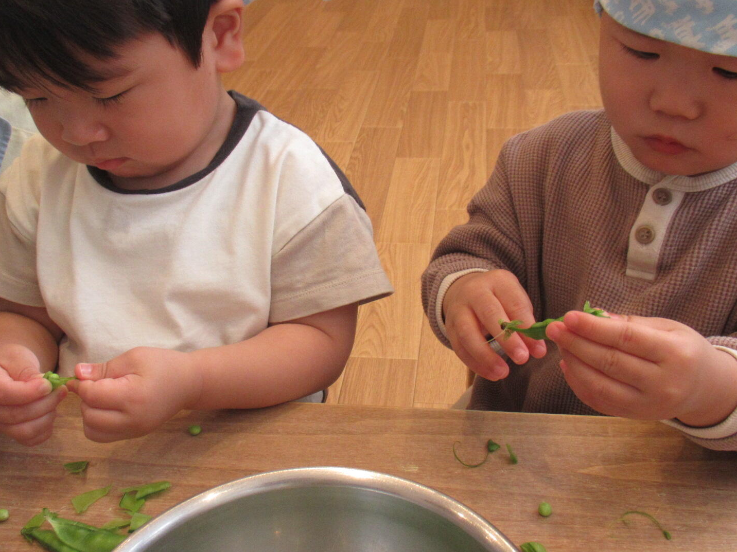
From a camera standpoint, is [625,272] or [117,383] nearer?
[117,383]

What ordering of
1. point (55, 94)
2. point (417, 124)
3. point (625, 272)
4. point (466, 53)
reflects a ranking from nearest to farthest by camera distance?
point (55, 94)
point (625, 272)
point (417, 124)
point (466, 53)

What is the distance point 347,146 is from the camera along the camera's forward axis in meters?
3.03

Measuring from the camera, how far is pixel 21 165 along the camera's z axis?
1018 millimetres

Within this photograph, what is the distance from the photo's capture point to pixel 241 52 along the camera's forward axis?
0.94 metres

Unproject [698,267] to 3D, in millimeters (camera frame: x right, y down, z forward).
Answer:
(365, -10, 884)

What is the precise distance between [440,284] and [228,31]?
0.39m

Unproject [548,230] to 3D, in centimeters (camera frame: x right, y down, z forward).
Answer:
(23, -6, 103)

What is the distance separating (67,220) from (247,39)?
3445mm

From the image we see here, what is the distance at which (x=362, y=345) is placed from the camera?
216 centimetres

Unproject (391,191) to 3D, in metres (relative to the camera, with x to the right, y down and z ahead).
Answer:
(0.08, -0.29, 2.74)

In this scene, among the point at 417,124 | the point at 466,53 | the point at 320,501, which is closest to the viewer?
the point at 320,501

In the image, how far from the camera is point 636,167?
3.01 ft

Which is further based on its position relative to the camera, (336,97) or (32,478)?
(336,97)

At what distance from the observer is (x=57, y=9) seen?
733 millimetres

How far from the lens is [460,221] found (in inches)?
99.1

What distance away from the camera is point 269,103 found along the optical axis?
3387 mm

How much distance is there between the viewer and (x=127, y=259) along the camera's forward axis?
969mm

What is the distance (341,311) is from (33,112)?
41cm

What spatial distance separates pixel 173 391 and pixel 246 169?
0.32 m

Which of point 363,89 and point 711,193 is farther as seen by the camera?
point 363,89

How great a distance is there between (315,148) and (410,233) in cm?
152

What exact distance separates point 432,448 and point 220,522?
0.21 m
